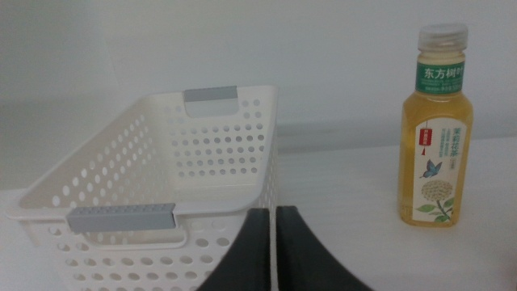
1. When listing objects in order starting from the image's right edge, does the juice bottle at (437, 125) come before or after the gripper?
before
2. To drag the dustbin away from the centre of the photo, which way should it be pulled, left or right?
left
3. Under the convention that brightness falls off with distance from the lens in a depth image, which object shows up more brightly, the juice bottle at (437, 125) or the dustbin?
the juice bottle
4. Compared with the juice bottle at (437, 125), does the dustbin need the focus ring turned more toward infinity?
yes
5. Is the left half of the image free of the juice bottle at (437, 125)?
yes
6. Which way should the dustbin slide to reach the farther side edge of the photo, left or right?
right
